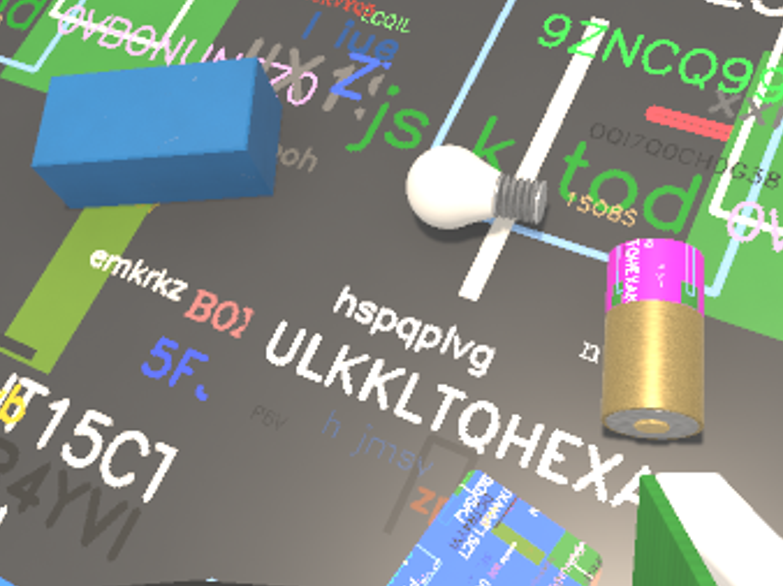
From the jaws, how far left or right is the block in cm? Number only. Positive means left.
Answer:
6.8
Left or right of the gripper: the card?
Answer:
right
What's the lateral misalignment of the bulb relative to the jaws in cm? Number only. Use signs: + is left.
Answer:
-5.2
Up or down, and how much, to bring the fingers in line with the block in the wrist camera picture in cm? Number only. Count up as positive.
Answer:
0.4
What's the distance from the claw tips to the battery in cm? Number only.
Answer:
23.5
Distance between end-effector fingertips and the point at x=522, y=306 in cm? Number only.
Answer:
27.0
